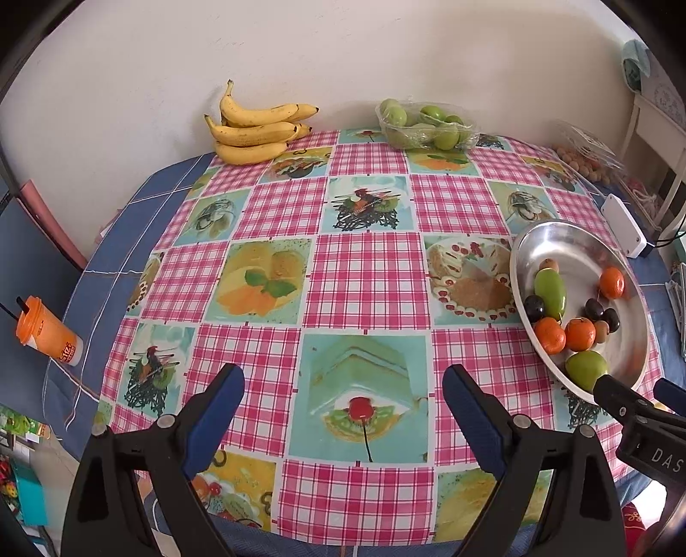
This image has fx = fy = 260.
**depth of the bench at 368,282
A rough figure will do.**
Around 274 mm

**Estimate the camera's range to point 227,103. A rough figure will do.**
Around 385 mm

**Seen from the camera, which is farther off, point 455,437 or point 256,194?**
Point 256,194

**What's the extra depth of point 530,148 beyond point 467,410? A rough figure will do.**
Around 318 mm

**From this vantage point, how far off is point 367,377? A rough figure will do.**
Around 221 mm

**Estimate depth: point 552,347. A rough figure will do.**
Around 180 mm

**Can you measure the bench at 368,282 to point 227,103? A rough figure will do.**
Around 460 mm

